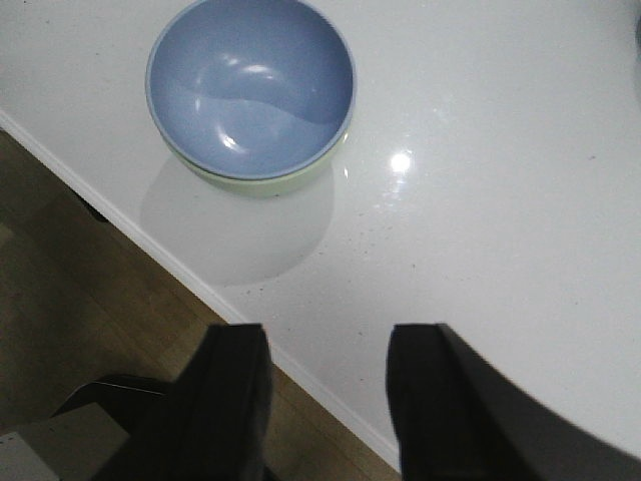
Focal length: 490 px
Depth comparison of point x=186, y=442 and point x=424, y=230: the farther is point x=424, y=230.
Point x=98, y=262 appears at a camera distance of 114.4 centimetres.
Point x=285, y=99 lies at roughly 37.4 centimetres from the camera.
Of point x=211, y=441 and point x=301, y=197, the lower depth value goes to point x=211, y=441.
